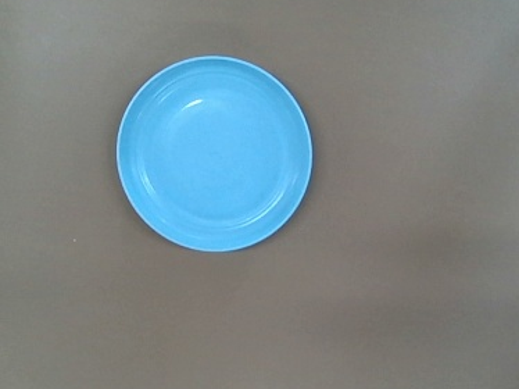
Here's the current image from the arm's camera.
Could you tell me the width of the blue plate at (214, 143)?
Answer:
About 7.8 in across.
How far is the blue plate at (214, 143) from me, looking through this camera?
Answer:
Maybe 22.1 in.
